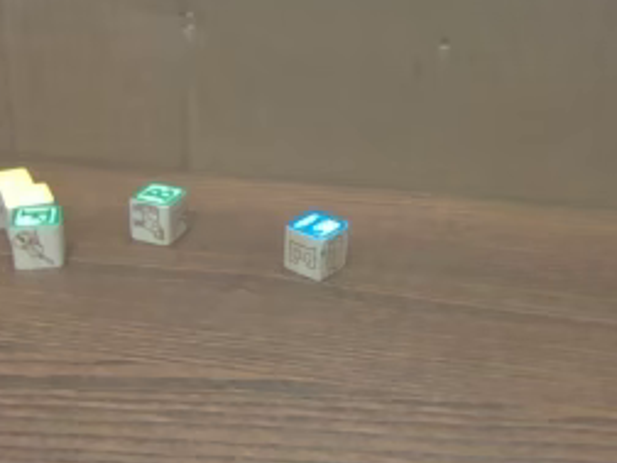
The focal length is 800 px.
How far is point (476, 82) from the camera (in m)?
0.587
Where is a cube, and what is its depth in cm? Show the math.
Location: (317, 231)
Endpoints: (312, 277), (320, 214)
Span in the image = sqrt((320 - 312)^2 + (277 - 214)^2) = 64 px
Real span: about 4.0 cm
Depth = focal length * real span / span in the image = 800 * 4.0 / 64 = 50.0 cm
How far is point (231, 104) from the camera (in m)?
0.622
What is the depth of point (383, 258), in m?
0.529
